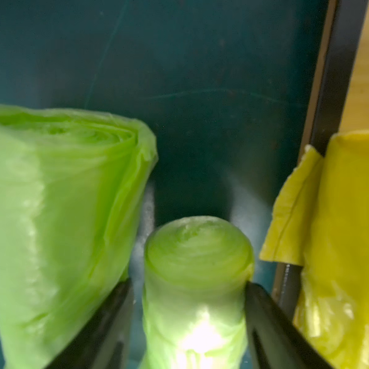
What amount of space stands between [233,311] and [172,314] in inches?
1.00

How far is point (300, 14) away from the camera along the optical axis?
8.5cm

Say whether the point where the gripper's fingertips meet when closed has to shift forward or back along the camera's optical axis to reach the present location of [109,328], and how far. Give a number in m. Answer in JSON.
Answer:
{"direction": "back", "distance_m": 0.025}

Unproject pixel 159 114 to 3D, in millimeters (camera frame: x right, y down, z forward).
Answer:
(-12, -32, 99)

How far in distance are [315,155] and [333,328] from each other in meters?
0.066

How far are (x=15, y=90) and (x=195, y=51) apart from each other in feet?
0.268

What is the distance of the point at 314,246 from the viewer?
0.086 meters

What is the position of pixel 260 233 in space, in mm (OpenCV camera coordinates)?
(45, 27, 123)

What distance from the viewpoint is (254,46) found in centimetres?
8.9

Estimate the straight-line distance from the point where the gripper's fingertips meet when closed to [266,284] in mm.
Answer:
65

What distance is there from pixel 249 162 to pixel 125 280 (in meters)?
0.081

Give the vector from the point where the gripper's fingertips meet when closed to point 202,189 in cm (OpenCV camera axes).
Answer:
(0.7, -4.5, 1.6)

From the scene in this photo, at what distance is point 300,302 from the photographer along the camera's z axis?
112mm

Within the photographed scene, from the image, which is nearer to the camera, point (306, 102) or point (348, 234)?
point (348, 234)

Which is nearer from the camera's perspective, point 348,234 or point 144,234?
point 348,234

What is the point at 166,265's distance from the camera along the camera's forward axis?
8.7 centimetres

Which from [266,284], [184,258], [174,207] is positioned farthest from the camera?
[266,284]

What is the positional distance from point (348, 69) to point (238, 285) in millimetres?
94

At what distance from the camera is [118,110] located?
9.7 cm

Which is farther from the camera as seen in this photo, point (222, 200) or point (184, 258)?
point (222, 200)

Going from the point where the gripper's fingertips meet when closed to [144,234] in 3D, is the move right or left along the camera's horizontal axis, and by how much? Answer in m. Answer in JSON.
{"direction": "left", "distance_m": 0.025}

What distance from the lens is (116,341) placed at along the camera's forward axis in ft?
0.266

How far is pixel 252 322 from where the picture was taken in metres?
0.088

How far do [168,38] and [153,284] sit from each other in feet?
0.322

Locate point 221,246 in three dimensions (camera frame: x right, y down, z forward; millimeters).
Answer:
(16, 25, 92)

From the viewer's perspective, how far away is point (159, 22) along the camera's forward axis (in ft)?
0.280

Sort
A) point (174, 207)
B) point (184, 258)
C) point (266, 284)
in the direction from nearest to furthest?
point (184, 258)
point (174, 207)
point (266, 284)
